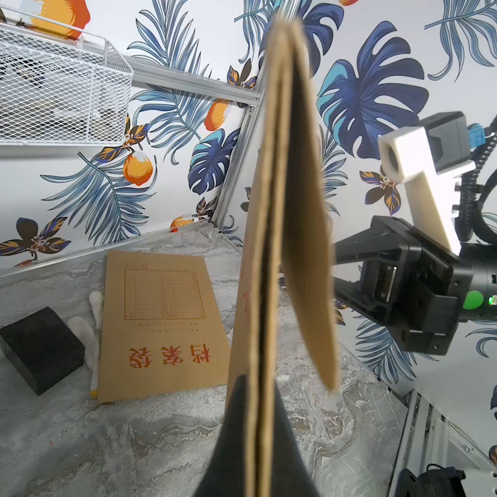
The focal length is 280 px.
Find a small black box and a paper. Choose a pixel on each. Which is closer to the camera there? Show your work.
Small black box: at (42, 347), depth ≈ 41.2 cm
Paper: at (163, 335), depth ≈ 53.9 cm
Compare the depths: 41.2 < 53.9
Answer: small black box
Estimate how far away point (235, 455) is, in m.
0.06
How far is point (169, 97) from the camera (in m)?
0.61
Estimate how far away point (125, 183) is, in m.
0.64
